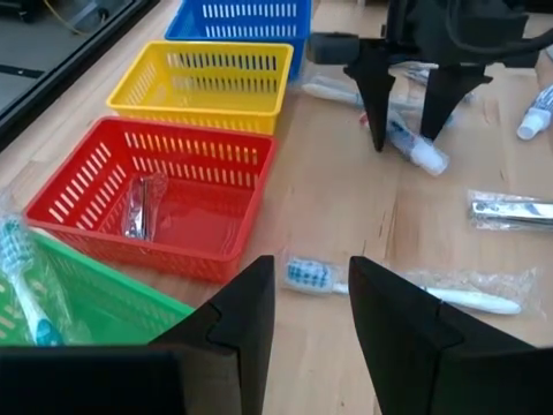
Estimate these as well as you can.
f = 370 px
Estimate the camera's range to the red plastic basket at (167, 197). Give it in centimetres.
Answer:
32.0
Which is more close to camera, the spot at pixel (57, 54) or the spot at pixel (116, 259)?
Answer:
spot at pixel (116, 259)
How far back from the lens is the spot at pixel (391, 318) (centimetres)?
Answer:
7.5
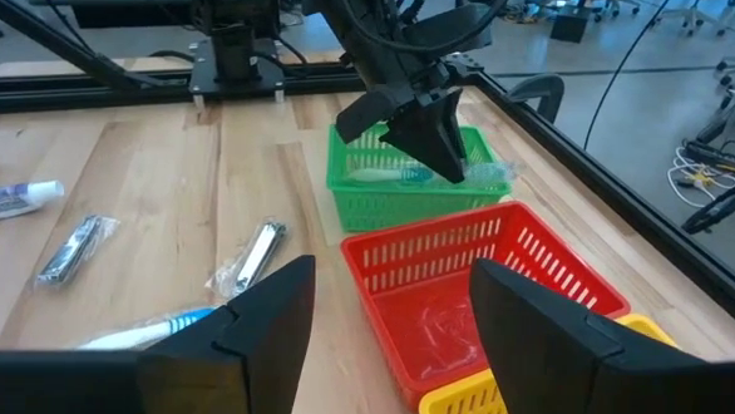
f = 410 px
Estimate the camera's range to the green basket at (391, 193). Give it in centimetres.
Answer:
34.5
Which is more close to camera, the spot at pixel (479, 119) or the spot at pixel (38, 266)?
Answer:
spot at pixel (38, 266)
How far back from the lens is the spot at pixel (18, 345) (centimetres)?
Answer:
26.2
